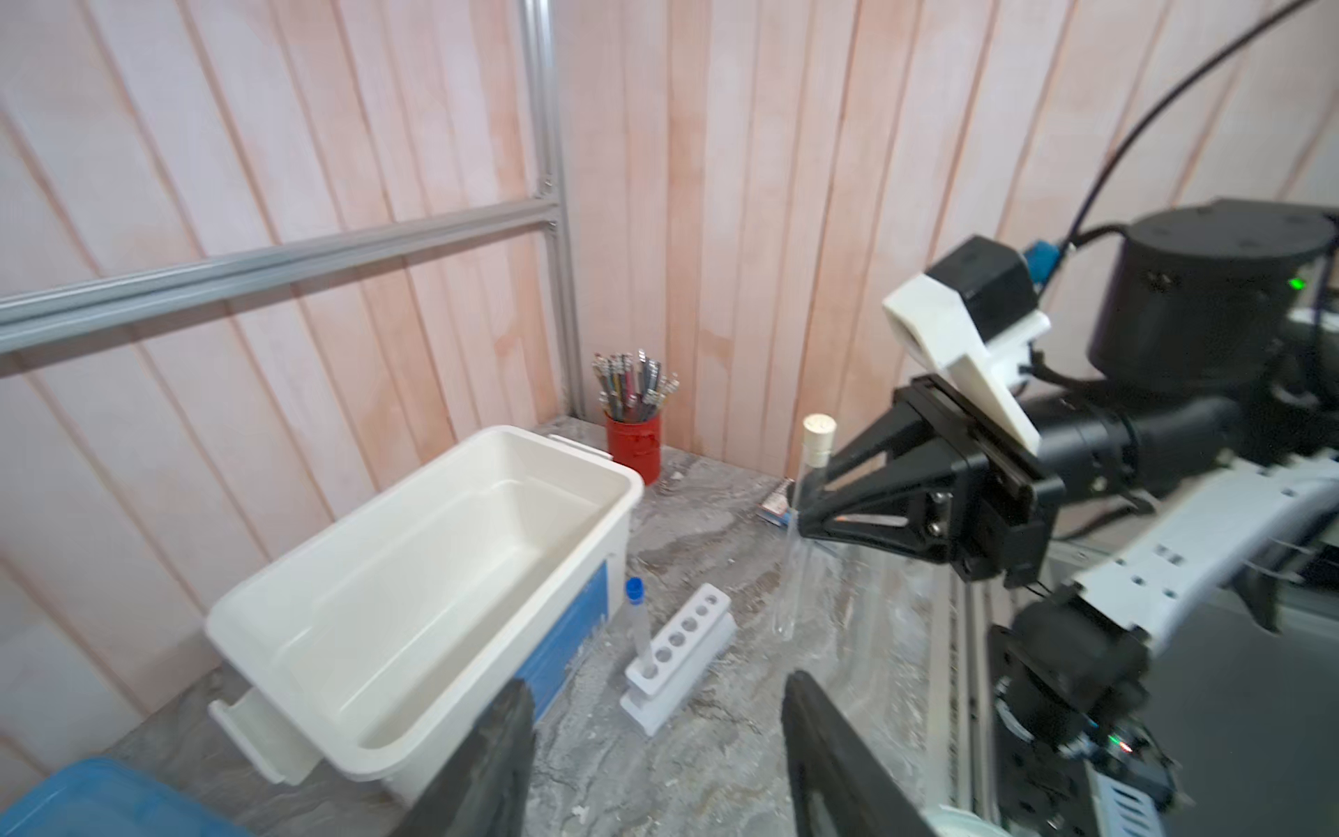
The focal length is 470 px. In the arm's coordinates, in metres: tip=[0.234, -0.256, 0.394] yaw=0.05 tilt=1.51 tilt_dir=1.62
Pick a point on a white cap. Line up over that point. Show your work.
White cap: at (817, 434)
Going straight down, the gripper lands: below the picture
Gap right in the picture: about 0.081 m
Gap up in the picture: about 0.142 m
Picture right, in the arm's axes = (cos(yaw), sin(yaw)) = (cos(0.05), sin(0.05)) = (0.999, 0.050)
Picture up, in the arm's axes = (-sin(yaw), cos(yaw)) = (-0.050, 0.999)
Move = gap right * picture right + gap up * picture up = 0.081 * (0.999, 0.050) + 0.142 * (-0.050, 0.999) = (0.074, 0.146) m
New position = tip + move = (0.234, -0.256) + (0.074, 0.146) = (0.308, -0.110) m
Length of the move = sqrt(0.074^2 + 0.146^2) = 0.164 m
Lined up to begin with (within 0.02 m)? 0.164 >= 0.02, so no
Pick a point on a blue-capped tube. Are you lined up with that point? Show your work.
Blue-capped tube: at (637, 623)
Going straight down, the gripper lands: below the picture
Gap right in the picture: about -0.024 m
Gap up in the picture: about 0.223 m
Picture right, in the arm's axes = (cos(yaw), sin(yaw)) = (cos(0.05), sin(0.05)) = (0.999, 0.050)
Picture up, in the arm's axes = (-sin(yaw), cos(yaw)) = (-0.050, 0.999)
Move = gap right * picture right + gap up * picture up = -0.024 * (0.999, 0.050) + 0.223 * (-0.050, 0.999) = (-0.035, 0.222) m
New position = tip + move = (0.234, -0.256) + (-0.035, 0.222) = (0.199, -0.034) m
Length of the move = sqrt((-0.035)^2 + 0.222^2) = 0.225 m
Lined up (within 0.02 m)? 0.225 >= 0.02, so no
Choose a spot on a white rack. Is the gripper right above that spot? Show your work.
White rack: at (681, 646)
Going straight down, the gripper lands: below the picture
Gap right in the picture: about 0.016 m
Gap up in the picture: about 0.259 m
Picture right, in the arm's axes = (cos(yaw), sin(yaw)) = (cos(0.05), sin(0.05)) = (0.999, 0.050)
Picture up, in the arm's axes = (-sin(yaw), cos(yaw)) = (-0.050, 0.999)
Move = gap right * picture right + gap up * picture up = 0.016 * (0.999, 0.050) + 0.259 * (-0.050, 0.999) = (0.003, 0.260) m
New position = tip + move = (0.234, -0.256) + (0.003, 0.260) = (0.237, 0.004) m
Length of the move = sqrt(0.003^2 + 0.260^2) = 0.260 m
Lined up (within 0.02 m)? 0.260 >= 0.02, so no
